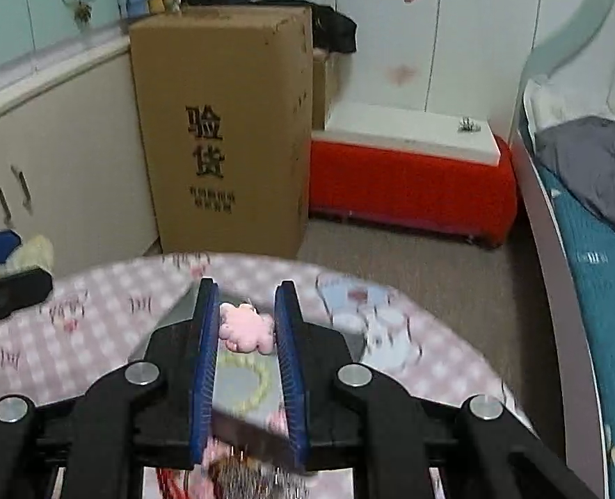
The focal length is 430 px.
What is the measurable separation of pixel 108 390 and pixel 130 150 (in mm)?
1231

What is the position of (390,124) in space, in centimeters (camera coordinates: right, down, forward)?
(31.4, -45.1, 151.9)

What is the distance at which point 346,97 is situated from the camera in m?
1.679

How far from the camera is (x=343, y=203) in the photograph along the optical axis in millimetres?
1561

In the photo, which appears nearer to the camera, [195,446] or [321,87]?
[195,446]

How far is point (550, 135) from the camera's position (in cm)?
123.7

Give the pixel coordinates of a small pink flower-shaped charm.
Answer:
(245, 325)

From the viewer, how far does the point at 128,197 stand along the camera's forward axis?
121.0 centimetres

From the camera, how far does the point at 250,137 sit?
1.098 meters

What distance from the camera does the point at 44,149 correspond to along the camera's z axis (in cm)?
82.9

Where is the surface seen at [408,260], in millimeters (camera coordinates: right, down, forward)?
(362, 47, 1526)

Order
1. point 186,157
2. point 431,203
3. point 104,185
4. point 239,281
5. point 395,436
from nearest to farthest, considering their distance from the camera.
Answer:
point 395,436 < point 239,281 < point 104,185 < point 186,157 < point 431,203

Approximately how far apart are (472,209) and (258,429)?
137.9cm

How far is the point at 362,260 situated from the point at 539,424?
0.832 m

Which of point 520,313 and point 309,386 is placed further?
point 520,313

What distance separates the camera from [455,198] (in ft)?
4.748

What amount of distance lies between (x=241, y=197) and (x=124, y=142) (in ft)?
1.232

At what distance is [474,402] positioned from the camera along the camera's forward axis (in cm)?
7.0

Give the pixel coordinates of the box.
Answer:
(245, 401)
